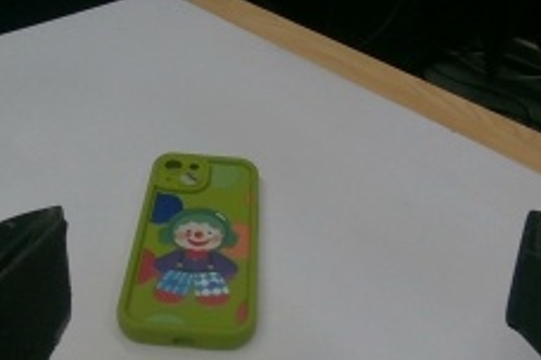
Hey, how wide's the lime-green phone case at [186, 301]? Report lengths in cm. about 7 centimeters
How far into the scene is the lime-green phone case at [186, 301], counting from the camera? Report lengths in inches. about 11 inches
